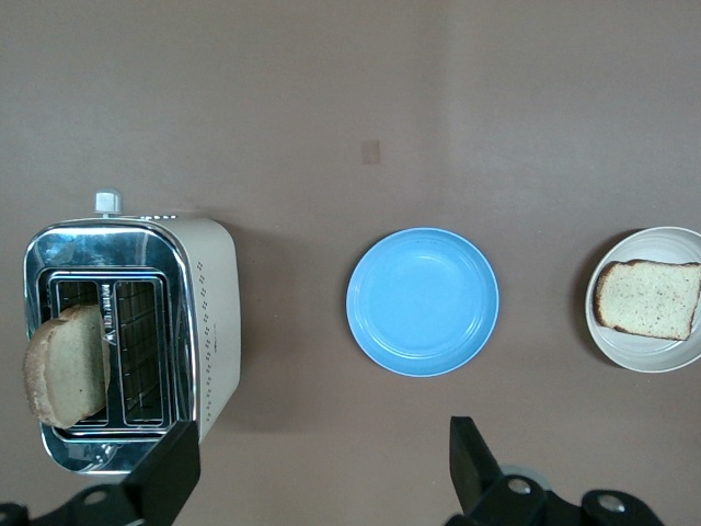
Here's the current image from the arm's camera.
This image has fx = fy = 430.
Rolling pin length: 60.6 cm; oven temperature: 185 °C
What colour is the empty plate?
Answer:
The empty plate is blue.
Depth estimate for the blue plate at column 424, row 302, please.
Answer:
0.566 m.
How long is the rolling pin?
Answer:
60.6 cm
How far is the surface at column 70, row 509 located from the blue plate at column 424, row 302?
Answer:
0.494 m.
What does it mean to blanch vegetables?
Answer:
Boil briefly, then cool in ice water
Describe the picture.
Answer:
A chrome and white toaster with a slice of bread in one slot sits on a plain surface beside an empty blue plate and a white plate holding another slice, with black gripper parts at the bottom edge.
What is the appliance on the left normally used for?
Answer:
Toasting bread
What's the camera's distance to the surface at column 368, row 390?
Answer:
0.589 m.
